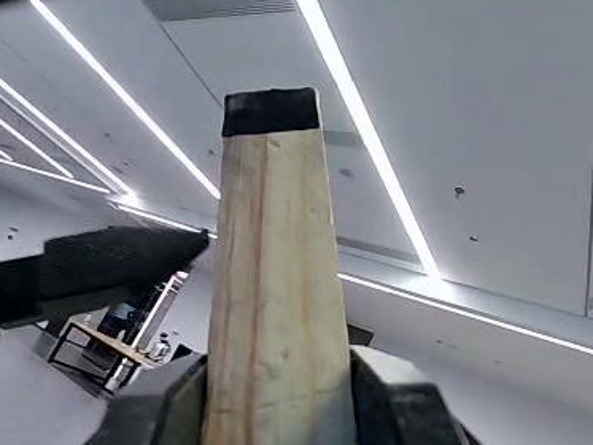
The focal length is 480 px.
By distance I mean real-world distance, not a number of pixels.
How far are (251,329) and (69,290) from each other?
0.285 feet

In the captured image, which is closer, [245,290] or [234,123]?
[245,290]

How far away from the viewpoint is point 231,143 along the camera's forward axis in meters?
0.134

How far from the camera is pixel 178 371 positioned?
0.085 meters

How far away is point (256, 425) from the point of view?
0.271 ft

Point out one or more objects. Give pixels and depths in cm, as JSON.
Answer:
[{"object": "held crossbar", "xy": [267, 290], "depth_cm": 10.5}]

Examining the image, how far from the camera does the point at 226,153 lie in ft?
0.433

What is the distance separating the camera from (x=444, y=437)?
0.063 m

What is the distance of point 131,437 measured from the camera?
0.208 ft

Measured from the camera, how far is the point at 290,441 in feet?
0.263

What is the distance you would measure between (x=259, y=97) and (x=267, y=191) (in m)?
0.039

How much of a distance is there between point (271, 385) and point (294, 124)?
78 millimetres

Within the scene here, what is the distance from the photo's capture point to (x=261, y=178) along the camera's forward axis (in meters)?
0.126

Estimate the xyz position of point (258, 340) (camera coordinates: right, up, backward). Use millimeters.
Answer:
(-8, -24, -96)

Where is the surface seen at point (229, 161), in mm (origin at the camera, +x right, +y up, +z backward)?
(-17, 15, -130)
